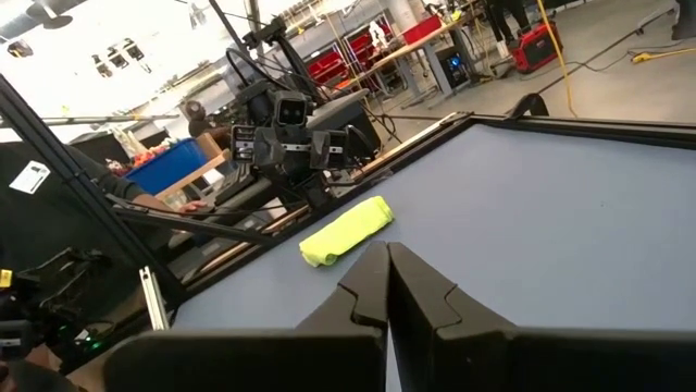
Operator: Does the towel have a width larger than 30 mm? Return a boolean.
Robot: true
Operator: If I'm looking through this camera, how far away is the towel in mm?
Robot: The towel sits about 553 mm away.
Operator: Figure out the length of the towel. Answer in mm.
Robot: I make the towel about 159 mm.
